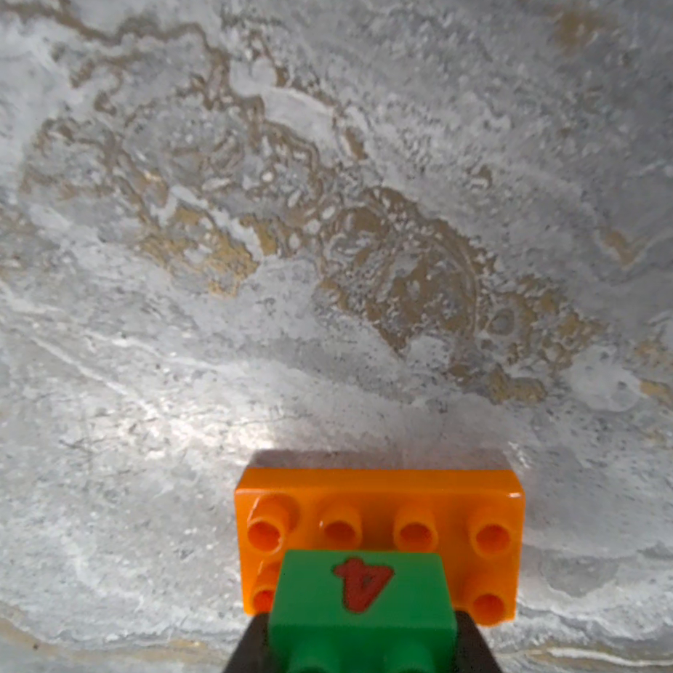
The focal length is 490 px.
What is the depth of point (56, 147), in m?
0.099
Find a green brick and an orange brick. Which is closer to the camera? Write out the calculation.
Green brick: at (365, 665), depth ≈ 8.1 cm
Orange brick: at (452, 513), depth ≈ 10.3 cm
Comparison: 8.1 < 10.3
Closer: green brick
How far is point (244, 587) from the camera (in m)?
0.109
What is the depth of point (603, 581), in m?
0.121
